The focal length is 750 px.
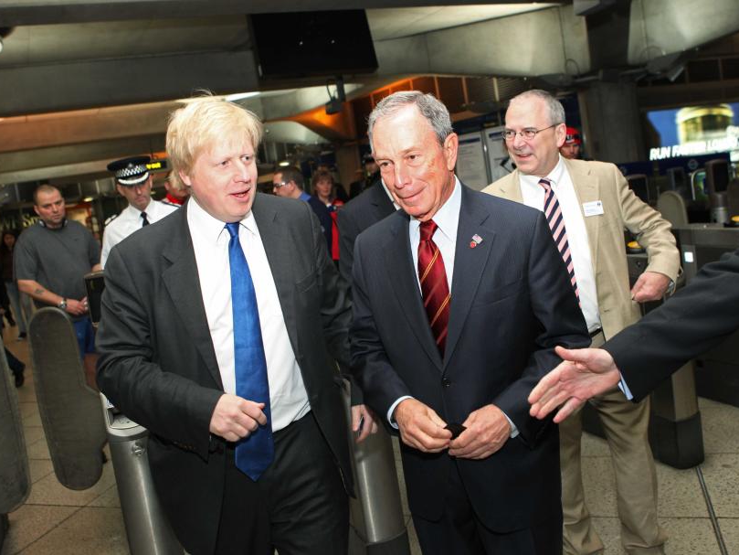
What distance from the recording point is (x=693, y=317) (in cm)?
177

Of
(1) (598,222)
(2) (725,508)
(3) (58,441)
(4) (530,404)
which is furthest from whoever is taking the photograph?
(3) (58,441)

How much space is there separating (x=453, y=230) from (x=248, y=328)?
60cm

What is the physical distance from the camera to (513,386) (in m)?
1.88

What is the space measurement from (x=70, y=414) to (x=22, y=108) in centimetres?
746

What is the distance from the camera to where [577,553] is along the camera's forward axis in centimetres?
291

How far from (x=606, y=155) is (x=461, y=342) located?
11.1 metres

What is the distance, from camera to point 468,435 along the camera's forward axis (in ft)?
5.89

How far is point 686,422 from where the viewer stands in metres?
3.87

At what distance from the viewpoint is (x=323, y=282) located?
2.25m

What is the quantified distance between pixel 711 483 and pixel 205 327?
9.27 feet

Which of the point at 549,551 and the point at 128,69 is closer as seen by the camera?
the point at 549,551

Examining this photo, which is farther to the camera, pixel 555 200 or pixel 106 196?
pixel 106 196

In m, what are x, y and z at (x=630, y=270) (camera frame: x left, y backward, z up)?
(-1.49, -4.29, 0.04)

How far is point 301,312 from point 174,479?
1.87ft

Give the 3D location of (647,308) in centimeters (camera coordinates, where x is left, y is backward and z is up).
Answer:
(-164, -446, -18)

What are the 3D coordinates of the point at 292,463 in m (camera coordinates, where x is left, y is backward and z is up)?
(0.21, -2.08, -0.51)

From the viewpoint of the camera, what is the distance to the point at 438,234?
2.02m

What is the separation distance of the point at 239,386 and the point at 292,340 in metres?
0.19

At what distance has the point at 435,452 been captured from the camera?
1924 mm

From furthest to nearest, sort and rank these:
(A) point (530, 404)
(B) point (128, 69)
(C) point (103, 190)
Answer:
(C) point (103, 190) → (B) point (128, 69) → (A) point (530, 404)

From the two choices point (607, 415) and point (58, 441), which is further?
point (58, 441)

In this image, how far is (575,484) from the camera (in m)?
2.92
